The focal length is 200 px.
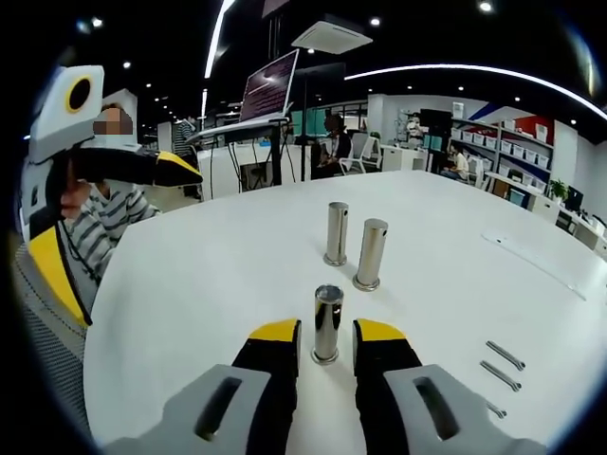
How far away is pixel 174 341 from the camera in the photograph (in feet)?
0.358

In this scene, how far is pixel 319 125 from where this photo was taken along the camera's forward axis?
5.136ft

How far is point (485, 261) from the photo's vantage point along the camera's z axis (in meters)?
0.203

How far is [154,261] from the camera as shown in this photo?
0.197 metres

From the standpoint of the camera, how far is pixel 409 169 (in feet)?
10.126

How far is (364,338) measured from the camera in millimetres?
78

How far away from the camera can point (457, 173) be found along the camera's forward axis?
3.014 meters

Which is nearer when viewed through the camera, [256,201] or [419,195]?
[256,201]

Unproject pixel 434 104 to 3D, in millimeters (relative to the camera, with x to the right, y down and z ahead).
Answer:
(3153, -3363, 3803)

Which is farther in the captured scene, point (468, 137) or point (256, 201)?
point (468, 137)

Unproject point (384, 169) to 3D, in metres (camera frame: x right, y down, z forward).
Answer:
(1.195, -1.085, 3.210)

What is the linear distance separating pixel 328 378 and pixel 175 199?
12.093 feet

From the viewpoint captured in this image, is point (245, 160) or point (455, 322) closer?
point (455, 322)

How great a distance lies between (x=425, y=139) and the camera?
301.5 cm

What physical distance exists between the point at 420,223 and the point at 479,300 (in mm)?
187

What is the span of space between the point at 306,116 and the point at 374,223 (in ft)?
5.615

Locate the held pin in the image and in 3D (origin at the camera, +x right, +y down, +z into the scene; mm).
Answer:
(328, 317), at (6, 41, 90)

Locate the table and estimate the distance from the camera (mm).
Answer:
(190, 313), 138 mm

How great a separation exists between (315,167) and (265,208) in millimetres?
2056
